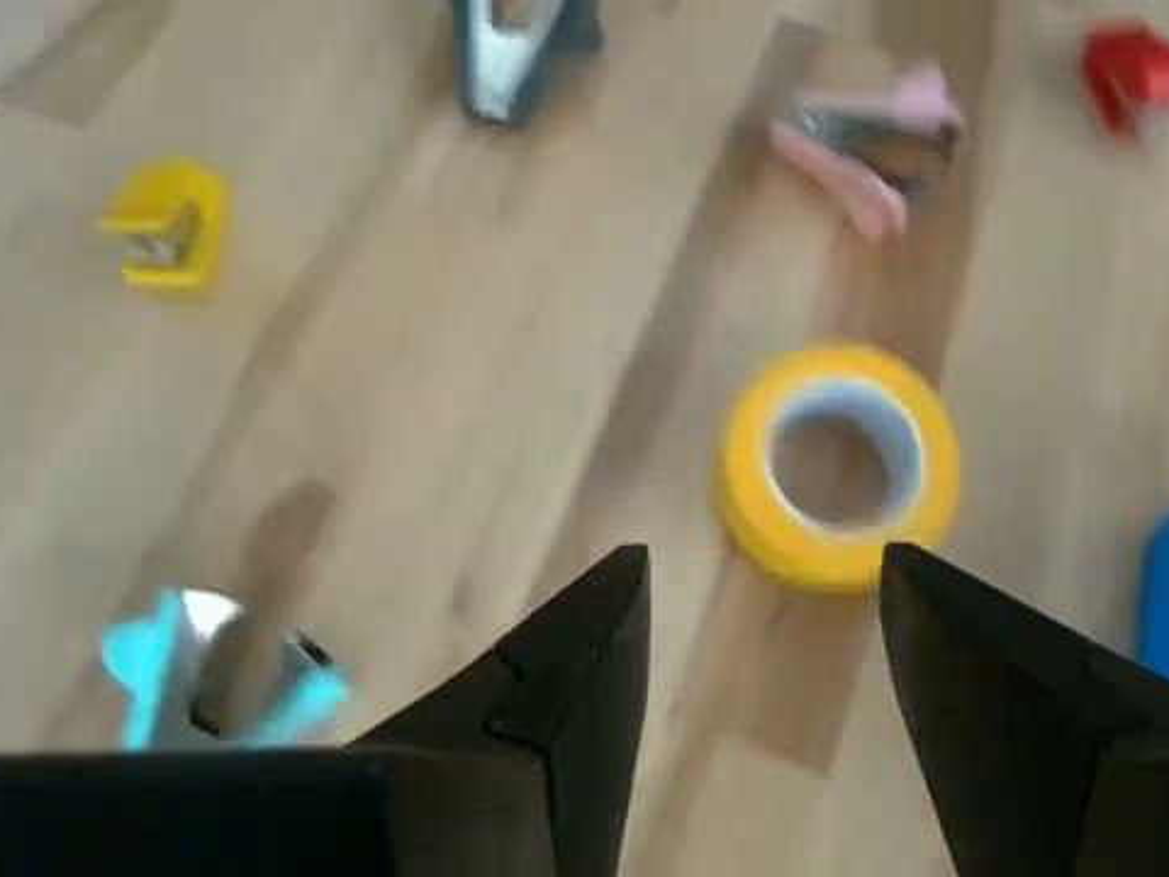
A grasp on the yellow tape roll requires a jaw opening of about 61 millimeters.
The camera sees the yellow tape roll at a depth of 206 millimeters.
